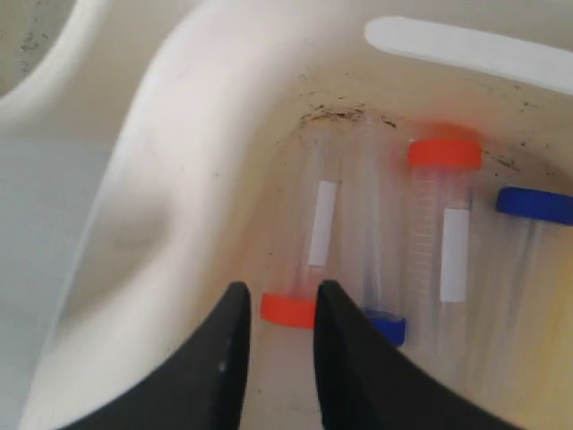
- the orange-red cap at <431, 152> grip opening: 1.3 cm
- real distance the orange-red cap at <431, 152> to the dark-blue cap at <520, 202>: 4.7 cm
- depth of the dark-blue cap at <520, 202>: 20.8 cm
